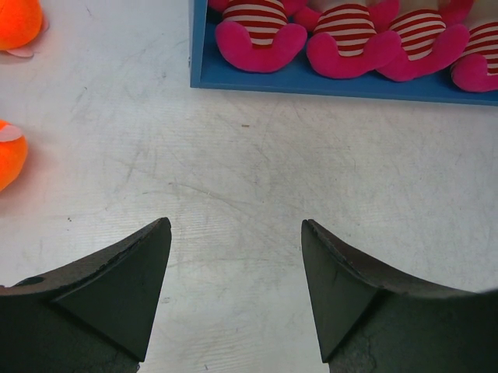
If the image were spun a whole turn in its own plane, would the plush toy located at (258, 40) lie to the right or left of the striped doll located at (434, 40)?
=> Left.
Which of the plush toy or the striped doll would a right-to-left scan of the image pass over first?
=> The striped doll.
